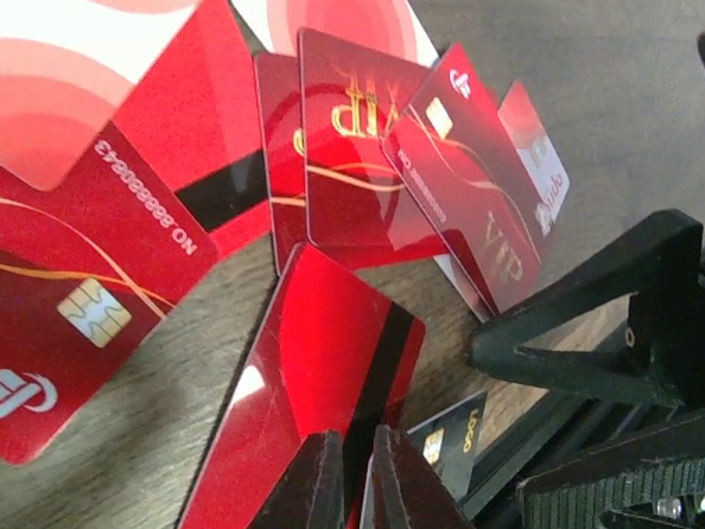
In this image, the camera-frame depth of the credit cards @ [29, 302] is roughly 9.3 centimeters.
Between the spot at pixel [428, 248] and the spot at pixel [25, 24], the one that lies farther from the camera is the spot at pixel [428, 248].
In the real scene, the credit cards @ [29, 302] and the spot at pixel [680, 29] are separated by 39.3 centimeters, point to point.
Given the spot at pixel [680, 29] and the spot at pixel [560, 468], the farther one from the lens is the spot at pixel [680, 29].
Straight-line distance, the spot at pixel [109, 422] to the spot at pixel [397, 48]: 12.4 centimeters.
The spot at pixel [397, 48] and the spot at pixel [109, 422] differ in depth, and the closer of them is the spot at pixel [109, 422].
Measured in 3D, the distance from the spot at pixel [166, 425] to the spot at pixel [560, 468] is 8.2 centimeters.
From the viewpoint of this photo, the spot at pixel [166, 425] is 10.9 centimeters away.
